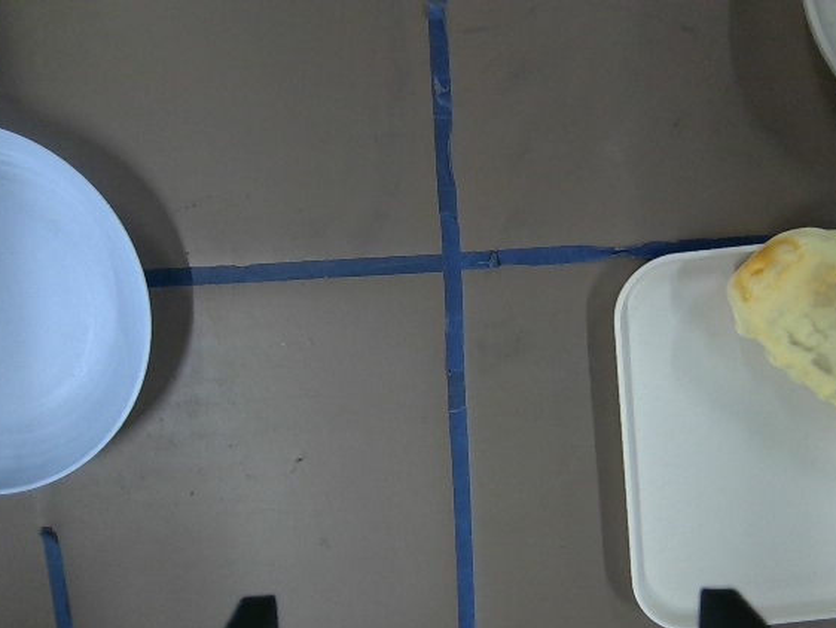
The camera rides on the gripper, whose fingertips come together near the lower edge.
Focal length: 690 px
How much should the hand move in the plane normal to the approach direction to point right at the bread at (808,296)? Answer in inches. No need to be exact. The in-plane displacement from the gripper axis to the bread at (808,296) amounts to 7 inches to the right and 3 inches up.
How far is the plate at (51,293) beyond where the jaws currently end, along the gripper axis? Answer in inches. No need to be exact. Something like 9 inches.
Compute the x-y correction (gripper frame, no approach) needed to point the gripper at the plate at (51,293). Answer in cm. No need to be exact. Move 23 centimetres to the left and 7 centimetres up.
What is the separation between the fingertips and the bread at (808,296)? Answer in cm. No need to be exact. approx 26 centimetres
